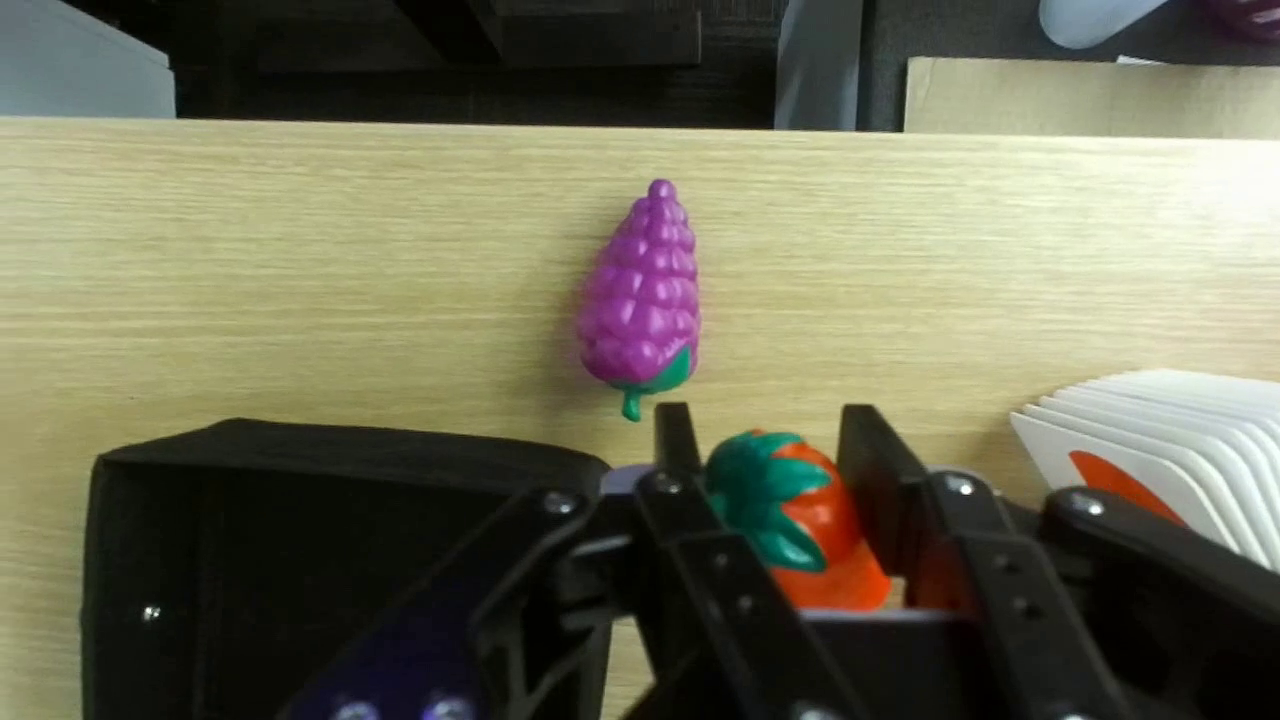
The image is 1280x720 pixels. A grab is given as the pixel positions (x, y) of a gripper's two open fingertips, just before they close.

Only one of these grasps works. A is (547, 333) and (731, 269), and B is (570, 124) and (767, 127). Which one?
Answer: A

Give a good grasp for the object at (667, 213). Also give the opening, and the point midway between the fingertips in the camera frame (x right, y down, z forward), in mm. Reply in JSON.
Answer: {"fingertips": [[558, 287], [730, 311]], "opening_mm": 65, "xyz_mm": [2, -24, 276]}

